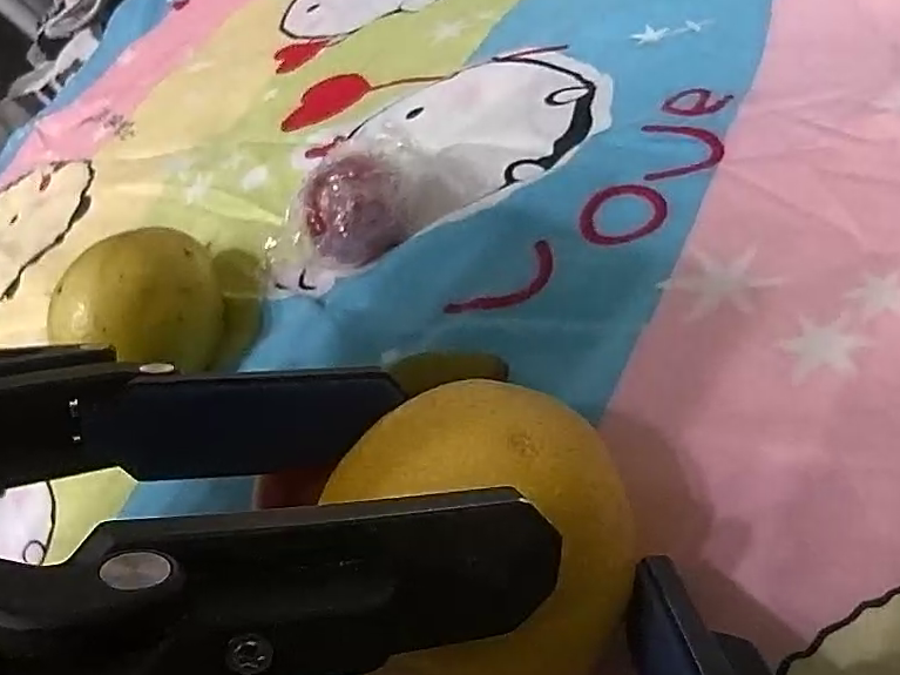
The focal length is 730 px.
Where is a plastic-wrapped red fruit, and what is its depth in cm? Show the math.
Location: (349, 197)
Opposite edges: (345, 153), (361, 266)
Span in pixels = √((361 − 345)² + (266 − 153)²) = 114 px
Actual span ≈ 3.3 cm
Depth = focal length × actual span / span in pixels = 730 × 3.3 / 114 = 21.1 cm
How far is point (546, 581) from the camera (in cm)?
8.6
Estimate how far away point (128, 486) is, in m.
0.196
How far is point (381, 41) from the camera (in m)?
0.313
